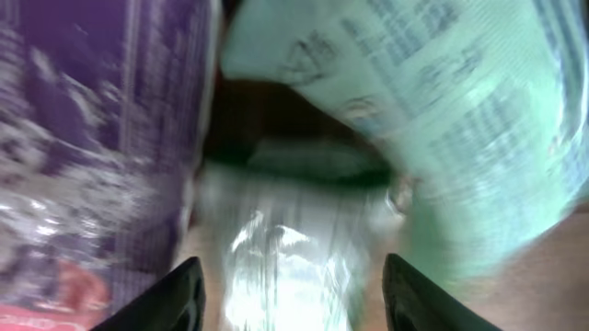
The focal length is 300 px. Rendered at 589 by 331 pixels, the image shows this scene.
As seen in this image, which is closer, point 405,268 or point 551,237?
point 405,268

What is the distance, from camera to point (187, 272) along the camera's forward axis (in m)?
0.082

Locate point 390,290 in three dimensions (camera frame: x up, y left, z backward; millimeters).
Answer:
(-37, -29, -89)

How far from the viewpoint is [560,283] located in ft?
0.466

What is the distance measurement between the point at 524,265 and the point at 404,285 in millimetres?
99

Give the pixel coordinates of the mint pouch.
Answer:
[460,129]

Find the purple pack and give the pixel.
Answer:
[83, 138]

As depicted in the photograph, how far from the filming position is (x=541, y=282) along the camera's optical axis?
0.142 meters

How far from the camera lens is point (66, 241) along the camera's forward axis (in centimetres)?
6.9

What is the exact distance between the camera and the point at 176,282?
2.96 inches

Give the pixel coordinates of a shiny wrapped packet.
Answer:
(294, 248)

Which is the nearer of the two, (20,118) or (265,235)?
(20,118)

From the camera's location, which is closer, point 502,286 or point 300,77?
point 300,77

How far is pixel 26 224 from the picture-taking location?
0.210 ft

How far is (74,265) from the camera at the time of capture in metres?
0.072

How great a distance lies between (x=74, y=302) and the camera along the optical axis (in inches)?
3.07

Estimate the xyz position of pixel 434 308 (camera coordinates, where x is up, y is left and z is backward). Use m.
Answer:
(-0.031, -0.031, -0.065)

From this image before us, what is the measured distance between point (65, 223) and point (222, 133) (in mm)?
42

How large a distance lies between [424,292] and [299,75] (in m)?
0.059

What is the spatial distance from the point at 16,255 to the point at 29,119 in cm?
3.5
